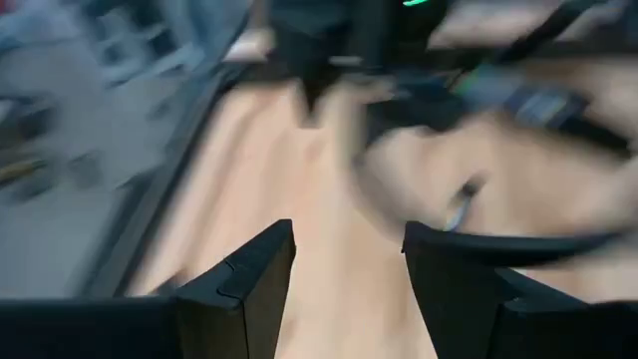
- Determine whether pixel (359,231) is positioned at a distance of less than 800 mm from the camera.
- Yep.
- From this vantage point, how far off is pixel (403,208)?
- 417 mm.
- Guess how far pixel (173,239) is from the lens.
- 455 mm.
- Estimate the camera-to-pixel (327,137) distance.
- 520 mm.
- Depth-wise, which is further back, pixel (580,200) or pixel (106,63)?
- Pixel (106,63).
